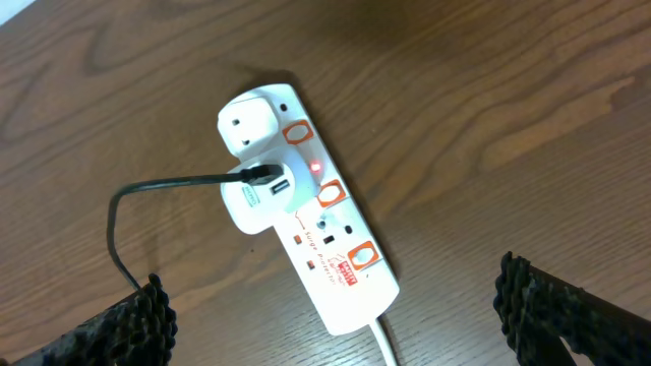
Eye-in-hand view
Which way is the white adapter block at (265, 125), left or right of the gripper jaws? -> left
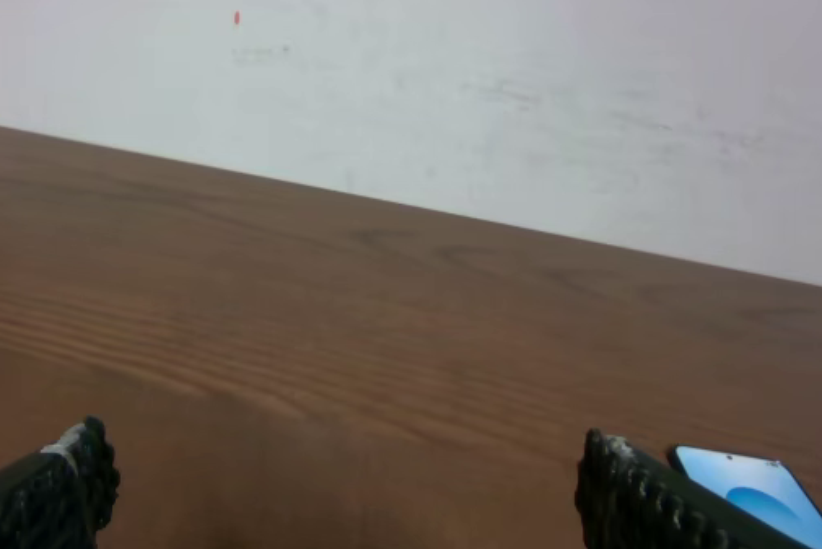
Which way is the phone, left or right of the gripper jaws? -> right
